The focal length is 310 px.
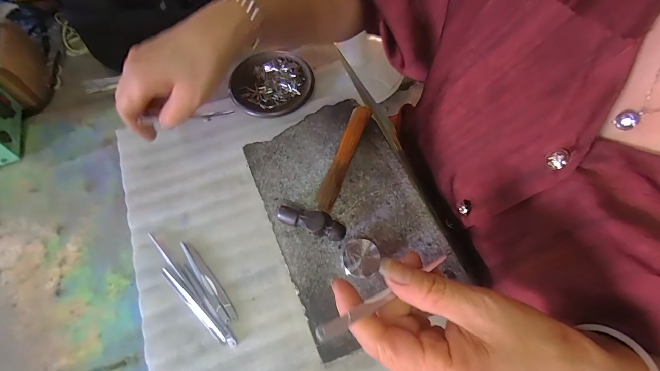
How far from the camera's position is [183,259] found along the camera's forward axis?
34.2 cm

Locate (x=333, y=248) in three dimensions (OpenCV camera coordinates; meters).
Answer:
(0.004, 0.060, 0.295)

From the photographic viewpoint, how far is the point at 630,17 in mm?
154

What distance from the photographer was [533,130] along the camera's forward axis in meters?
0.219

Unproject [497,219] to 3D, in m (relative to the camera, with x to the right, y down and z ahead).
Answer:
(0.134, 0.027, 0.249)

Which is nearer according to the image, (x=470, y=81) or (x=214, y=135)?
(x=470, y=81)

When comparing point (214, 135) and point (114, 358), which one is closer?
point (114, 358)

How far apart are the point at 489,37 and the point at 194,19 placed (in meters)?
0.235

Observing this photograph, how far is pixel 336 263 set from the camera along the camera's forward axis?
28.9 cm

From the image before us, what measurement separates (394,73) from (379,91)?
0.076 meters

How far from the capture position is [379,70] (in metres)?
1.064

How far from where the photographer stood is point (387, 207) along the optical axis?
1.033 feet

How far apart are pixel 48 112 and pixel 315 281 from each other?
0.473m

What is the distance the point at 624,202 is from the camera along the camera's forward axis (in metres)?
0.186

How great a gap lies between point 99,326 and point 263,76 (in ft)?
1.172

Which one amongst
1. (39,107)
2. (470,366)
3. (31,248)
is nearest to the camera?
(470,366)

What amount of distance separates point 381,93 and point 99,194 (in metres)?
0.924

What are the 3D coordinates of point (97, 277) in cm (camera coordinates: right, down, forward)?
(-25.5, 10.1, 34.2)

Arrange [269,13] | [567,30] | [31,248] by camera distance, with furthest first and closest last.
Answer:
1. [31,248]
2. [269,13]
3. [567,30]

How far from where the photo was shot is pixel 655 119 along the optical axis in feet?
0.554

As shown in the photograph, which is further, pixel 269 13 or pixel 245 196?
pixel 245 196

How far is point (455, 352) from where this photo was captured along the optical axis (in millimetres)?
161

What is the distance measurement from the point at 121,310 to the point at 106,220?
0.109 m
